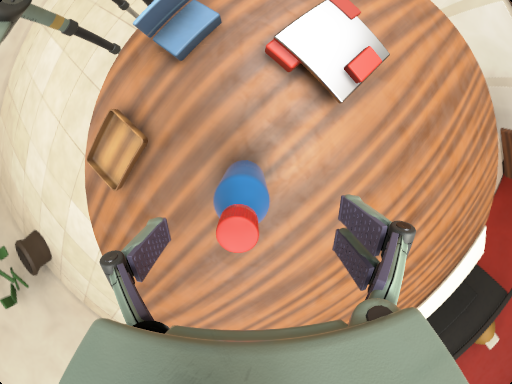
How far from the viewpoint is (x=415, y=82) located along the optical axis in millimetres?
234

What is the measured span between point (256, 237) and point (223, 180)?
7.8 centimetres

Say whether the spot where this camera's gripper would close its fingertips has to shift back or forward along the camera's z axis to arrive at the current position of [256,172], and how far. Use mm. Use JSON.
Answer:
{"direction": "forward", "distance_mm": 93}

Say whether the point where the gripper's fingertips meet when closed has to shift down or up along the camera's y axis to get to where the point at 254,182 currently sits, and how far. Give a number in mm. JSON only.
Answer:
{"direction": "up", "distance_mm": 34}

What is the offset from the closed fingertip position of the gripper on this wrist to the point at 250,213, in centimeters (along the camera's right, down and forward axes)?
(-0.2, -0.9, 1.6)

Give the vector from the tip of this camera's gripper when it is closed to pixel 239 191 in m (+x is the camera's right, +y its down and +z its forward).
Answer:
(-0.013, -0.025, 0.042)

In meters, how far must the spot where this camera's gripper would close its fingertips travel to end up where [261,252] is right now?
0.22

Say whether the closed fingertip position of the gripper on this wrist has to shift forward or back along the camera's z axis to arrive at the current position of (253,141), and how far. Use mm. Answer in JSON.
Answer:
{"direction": "forward", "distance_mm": 144}

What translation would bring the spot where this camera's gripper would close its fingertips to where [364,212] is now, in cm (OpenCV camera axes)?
(6.2, -1.3, -3.4)

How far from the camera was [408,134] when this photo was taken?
0.27 meters

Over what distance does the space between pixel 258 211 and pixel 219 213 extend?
0.04 metres

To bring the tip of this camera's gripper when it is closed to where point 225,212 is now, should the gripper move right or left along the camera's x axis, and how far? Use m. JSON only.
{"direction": "left", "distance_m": 0.022}

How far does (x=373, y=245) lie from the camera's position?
83 mm

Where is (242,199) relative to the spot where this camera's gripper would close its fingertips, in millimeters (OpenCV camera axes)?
(-9, -18, 35)

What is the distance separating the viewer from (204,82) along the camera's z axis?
0.24 meters

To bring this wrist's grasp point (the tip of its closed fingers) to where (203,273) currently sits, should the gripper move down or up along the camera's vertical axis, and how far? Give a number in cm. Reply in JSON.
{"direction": "down", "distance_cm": 13.7}

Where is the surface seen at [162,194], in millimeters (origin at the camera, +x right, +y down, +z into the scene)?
(-156, 4, 294)

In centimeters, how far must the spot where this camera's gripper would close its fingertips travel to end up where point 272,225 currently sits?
19.2

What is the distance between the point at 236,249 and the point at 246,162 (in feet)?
0.48

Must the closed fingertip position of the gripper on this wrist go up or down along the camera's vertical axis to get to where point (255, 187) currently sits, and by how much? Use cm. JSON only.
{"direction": "up", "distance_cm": 2.9}
